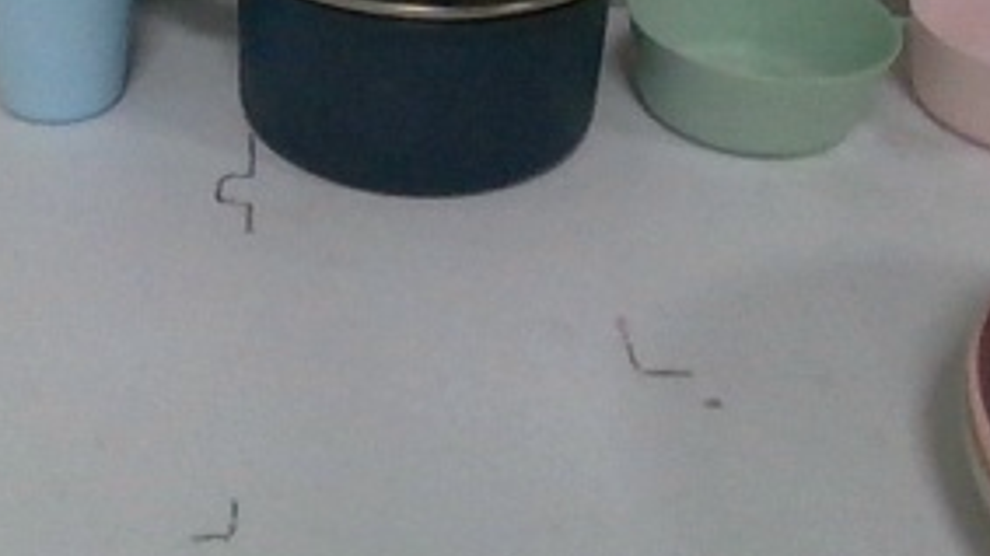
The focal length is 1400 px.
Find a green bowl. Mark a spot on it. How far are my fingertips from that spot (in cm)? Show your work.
Where the fingertips would meet: pixel (414, 392), depth ~ 10.2 cm
Green bowl: pixel (771, 26), depth ~ 66.9 cm
Ahead = object depth - fingertip depth = 66.9 - 10.2 = 56.7 cm
Right of the fingertips ~ 22.1 cm
Down from the fingertips ~ -5.6 cm
Total distance = sqrt(ahead**2 + right**2 + down**2) = sqrt(56.7**2 + 22.1**2 + (-5.6)**2) = 61.1 cm
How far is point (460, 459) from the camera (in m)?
0.454
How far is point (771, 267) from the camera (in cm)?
54.2
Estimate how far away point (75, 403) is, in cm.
47.5
